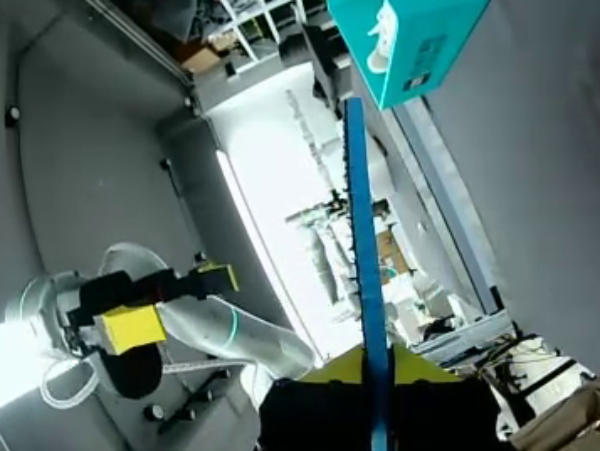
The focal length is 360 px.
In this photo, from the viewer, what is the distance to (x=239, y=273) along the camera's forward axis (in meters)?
5.243

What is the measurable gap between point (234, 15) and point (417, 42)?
153.23 inches

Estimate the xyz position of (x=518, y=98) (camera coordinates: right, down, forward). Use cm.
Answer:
(29.7, -18.0, 40.1)

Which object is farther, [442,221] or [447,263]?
[447,263]

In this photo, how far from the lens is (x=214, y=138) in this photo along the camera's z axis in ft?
17.272

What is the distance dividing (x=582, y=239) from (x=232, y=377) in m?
3.911

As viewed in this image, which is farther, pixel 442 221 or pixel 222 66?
pixel 222 66

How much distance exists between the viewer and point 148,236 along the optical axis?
408.3 centimetres

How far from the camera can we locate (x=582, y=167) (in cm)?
32.1

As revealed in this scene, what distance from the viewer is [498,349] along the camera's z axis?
6.609ft

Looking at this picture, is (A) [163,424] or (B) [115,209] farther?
(B) [115,209]

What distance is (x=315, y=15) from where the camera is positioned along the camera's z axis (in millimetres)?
4456

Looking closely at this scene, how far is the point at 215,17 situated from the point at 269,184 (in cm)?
249.4

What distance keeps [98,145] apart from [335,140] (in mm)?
2938

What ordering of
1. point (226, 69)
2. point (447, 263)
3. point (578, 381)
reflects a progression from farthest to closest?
1. point (226, 69)
2. point (578, 381)
3. point (447, 263)

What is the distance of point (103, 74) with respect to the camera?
3435 mm

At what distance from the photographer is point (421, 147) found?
124.4 cm

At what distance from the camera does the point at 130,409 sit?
244.6cm

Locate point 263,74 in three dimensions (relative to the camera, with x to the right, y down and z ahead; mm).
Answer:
(-631, -2209, 4938)

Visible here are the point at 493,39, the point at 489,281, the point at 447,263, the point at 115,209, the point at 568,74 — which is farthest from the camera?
the point at 115,209

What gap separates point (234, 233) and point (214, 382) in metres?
2.290

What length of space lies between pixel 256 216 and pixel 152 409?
319.4 centimetres

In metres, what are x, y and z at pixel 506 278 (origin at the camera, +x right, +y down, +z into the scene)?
(0.520, 0.141, 0.784)
